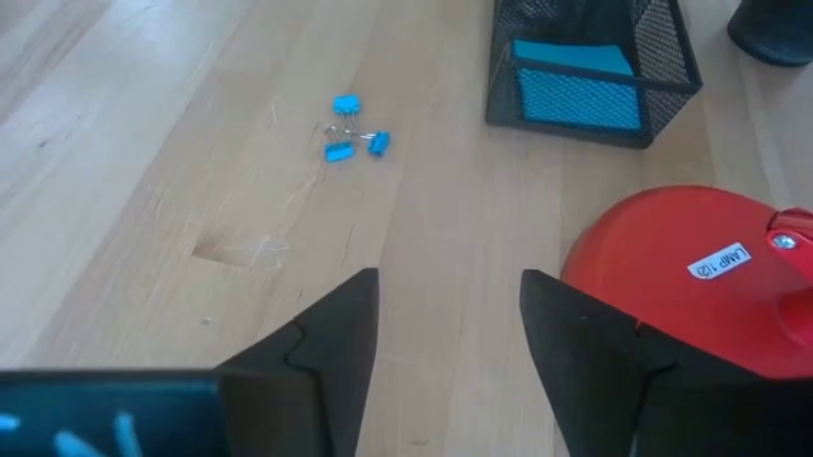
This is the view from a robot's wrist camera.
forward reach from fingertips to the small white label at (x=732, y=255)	8.6 cm
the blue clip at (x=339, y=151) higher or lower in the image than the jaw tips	higher
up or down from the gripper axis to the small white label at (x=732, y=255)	down
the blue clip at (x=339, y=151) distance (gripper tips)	15.5 cm
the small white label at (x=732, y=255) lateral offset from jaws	14.8 cm to the right
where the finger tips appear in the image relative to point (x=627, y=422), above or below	above
